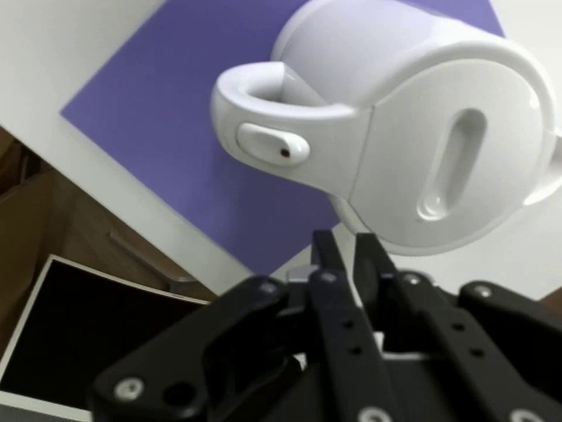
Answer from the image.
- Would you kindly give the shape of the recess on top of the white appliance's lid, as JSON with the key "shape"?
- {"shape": "elongated oval"}
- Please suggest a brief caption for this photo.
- Robot gripper near a white kettle
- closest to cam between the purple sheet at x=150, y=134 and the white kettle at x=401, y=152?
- the white kettle
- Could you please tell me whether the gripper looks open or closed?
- The gripper looks nearly closed, with only a narrow gap between its fingertips.
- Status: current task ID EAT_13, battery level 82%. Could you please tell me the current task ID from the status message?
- The current task ID is EAT_13.
